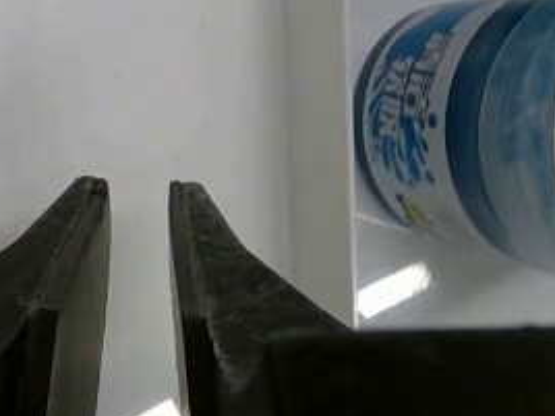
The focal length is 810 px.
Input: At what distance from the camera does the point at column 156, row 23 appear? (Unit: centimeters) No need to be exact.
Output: 19 centimeters
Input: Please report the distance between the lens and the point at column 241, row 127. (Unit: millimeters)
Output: 203 millimeters
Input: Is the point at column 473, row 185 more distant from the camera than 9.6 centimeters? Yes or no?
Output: yes
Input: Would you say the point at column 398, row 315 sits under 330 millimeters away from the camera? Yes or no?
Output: yes
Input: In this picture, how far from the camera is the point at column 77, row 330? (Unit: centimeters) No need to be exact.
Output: 11 centimeters
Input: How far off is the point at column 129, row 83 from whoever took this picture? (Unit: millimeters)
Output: 189 millimeters
